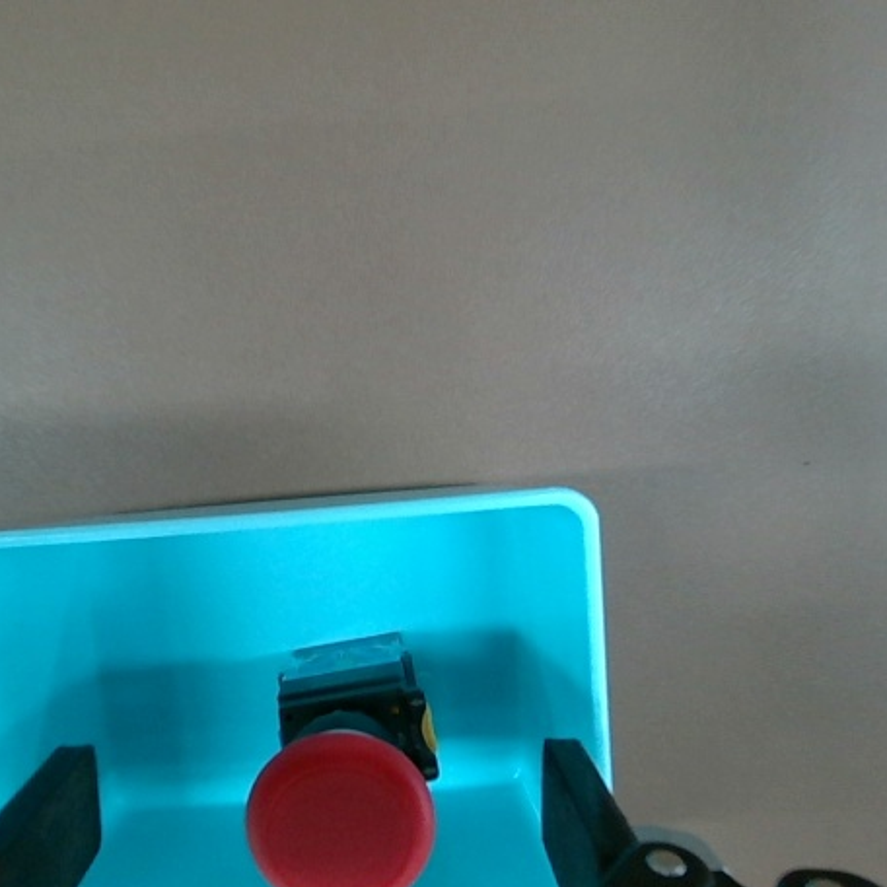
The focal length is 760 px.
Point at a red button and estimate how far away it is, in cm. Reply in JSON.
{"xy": [341, 808], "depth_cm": 14.8}
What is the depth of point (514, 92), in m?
0.21
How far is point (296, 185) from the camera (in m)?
0.21
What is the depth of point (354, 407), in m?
0.22
